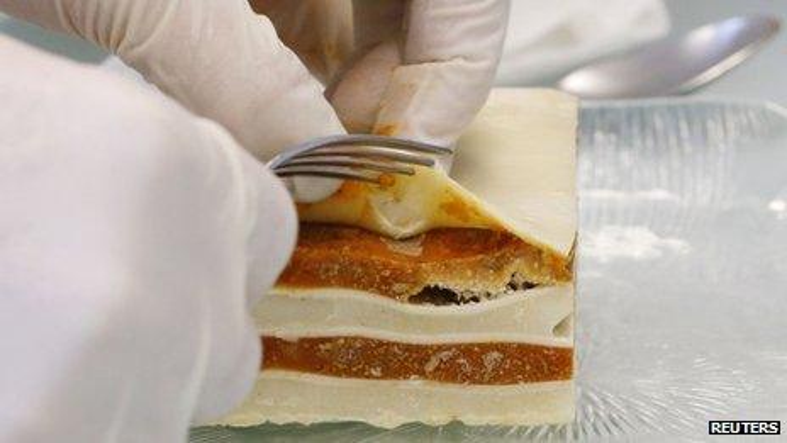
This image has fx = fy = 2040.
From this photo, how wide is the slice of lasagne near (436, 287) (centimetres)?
Around 7.5 centimetres.
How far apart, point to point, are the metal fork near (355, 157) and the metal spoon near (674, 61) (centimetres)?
Around 24.5 centimetres.
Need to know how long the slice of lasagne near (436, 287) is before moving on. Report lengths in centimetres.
Around 10.9 centimetres.
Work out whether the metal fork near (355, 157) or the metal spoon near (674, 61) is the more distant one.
The metal spoon.
